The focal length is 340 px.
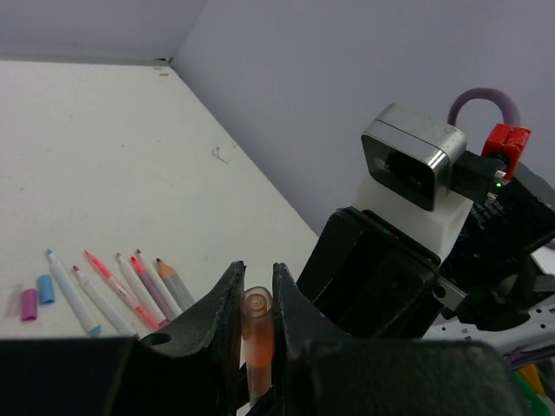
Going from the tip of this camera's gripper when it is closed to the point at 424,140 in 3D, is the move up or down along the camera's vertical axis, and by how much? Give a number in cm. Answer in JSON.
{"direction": "up", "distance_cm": 5.4}

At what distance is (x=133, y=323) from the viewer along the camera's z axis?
399mm

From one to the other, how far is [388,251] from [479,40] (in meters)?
0.602

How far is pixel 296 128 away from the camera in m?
0.781

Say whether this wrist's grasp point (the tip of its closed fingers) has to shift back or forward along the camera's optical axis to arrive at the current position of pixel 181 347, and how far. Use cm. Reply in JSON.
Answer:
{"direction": "back", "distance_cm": 8.5}

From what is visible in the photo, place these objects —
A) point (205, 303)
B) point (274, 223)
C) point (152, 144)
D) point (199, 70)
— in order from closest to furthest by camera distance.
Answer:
1. point (205, 303)
2. point (152, 144)
3. point (274, 223)
4. point (199, 70)

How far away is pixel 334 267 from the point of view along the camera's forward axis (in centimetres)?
17.6

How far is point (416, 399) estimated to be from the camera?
30mm

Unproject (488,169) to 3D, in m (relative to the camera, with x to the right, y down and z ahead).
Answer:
(0.084, -0.017, 0.137)

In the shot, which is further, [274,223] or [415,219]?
[274,223]

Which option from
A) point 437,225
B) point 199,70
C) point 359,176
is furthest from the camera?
point 199,70

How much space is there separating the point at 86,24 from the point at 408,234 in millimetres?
683

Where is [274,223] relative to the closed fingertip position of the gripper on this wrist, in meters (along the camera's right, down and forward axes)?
(-0.009, 0.002, 0.556)

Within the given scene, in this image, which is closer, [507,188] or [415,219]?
[415,219]

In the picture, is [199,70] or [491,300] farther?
[199,70]

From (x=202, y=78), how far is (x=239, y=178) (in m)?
0.312

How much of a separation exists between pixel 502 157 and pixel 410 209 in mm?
47

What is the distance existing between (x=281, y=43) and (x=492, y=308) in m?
0.671

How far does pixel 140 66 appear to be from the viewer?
72.3 centimetres

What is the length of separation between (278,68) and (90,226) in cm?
52.4

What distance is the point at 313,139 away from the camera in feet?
2.532

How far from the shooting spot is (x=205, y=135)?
28.61 inches

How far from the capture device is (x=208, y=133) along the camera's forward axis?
29.11 inches

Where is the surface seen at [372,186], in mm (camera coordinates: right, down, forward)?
(50, -13, 189)

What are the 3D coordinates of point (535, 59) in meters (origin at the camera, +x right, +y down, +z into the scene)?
(0.424, -0.254, 0.562)

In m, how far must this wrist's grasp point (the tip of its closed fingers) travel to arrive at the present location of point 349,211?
0.063

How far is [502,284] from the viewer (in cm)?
24.7
